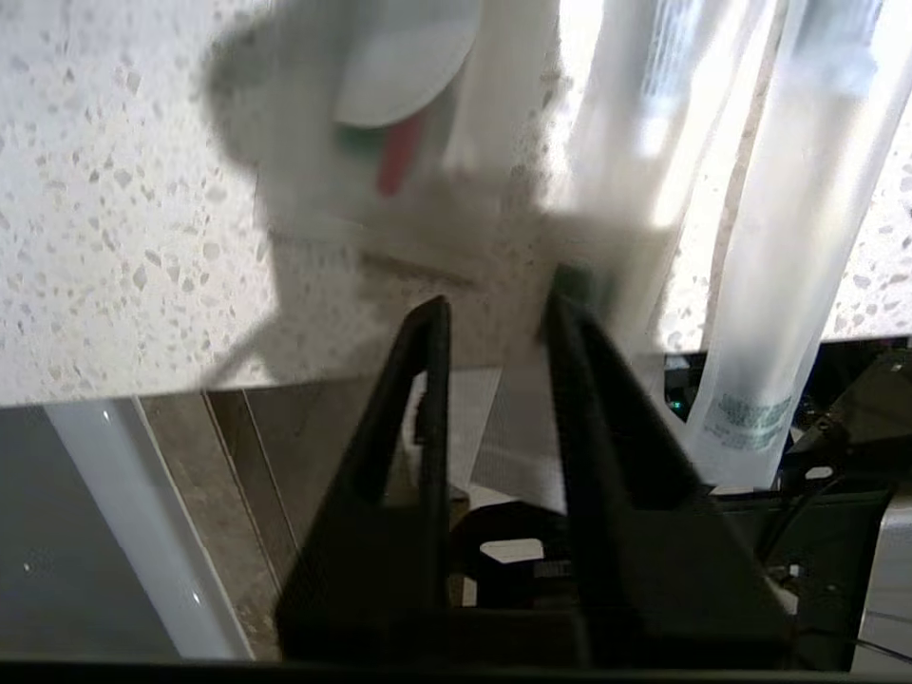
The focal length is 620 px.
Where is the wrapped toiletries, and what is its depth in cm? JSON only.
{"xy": [791, 238], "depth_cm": 17.2}
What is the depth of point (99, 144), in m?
0.185
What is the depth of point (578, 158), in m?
0.174
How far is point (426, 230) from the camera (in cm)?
18.9
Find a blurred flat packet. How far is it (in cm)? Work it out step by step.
Position in the image: (403, 143)
Edge pixels: (271, 110), (519, 140)
Size in the image = √((519 - 271)² + (140 - 110)²) = 250 px
Actual size ≈ 7.1 cm
Distance from the camera = focal length · actual size / size in the image = 620 · 7.1 / 250 = 17.6 cm
